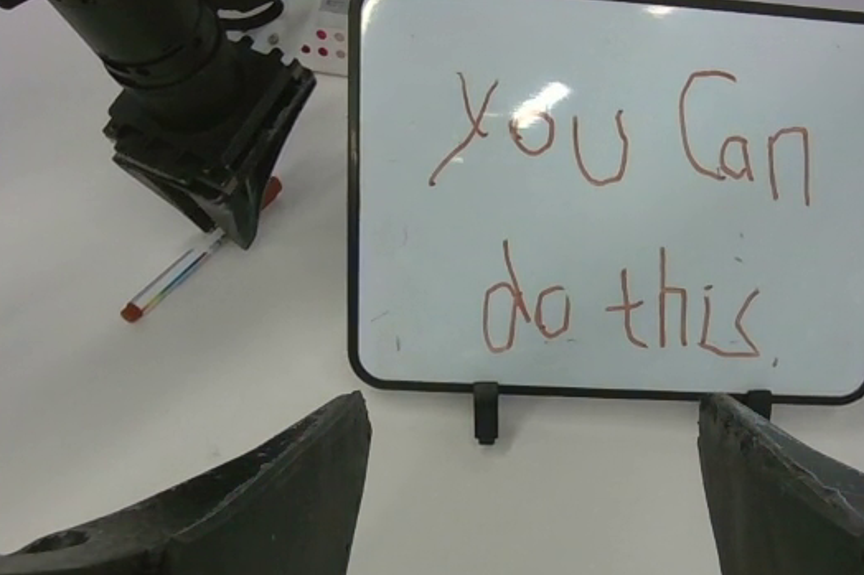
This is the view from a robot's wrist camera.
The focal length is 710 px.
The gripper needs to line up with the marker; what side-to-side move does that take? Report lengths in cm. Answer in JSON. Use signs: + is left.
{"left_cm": 21.6}
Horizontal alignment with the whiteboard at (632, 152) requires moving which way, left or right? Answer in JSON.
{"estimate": "right"}
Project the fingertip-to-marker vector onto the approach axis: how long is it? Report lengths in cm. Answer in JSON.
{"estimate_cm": 23.7}
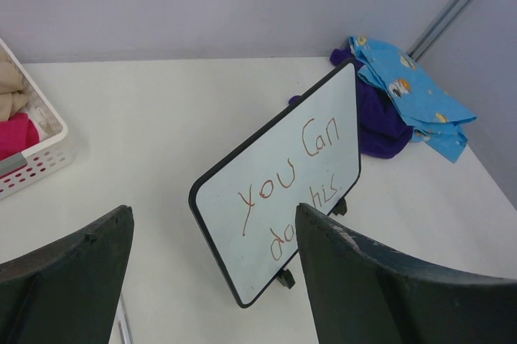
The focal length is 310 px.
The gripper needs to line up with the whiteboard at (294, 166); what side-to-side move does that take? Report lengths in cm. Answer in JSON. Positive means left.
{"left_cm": -9.5}
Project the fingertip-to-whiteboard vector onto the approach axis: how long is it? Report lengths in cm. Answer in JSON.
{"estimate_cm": 16.2}
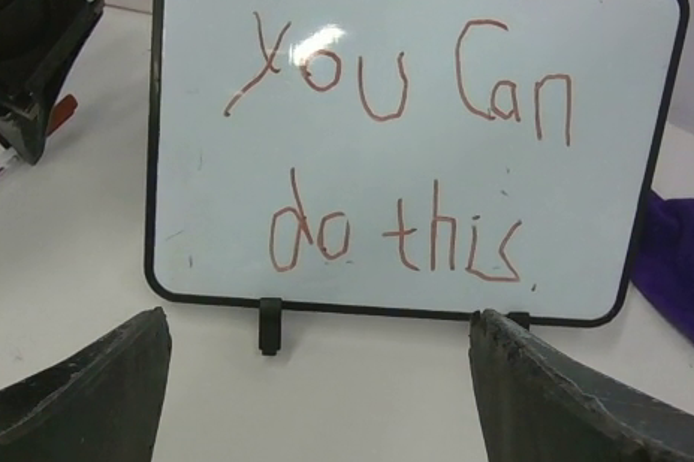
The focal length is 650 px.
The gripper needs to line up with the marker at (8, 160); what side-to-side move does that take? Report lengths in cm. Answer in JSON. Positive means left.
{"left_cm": 22.0}
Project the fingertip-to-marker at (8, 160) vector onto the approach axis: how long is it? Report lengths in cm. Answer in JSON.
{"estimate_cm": 25.2}
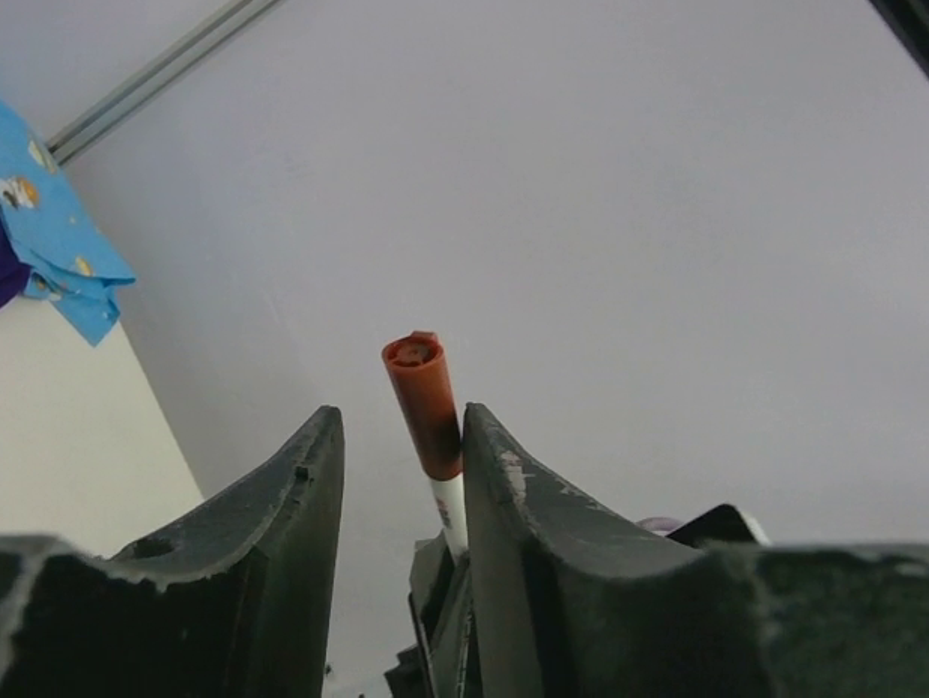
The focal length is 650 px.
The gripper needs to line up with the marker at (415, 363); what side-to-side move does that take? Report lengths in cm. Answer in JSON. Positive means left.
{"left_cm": -0.3}
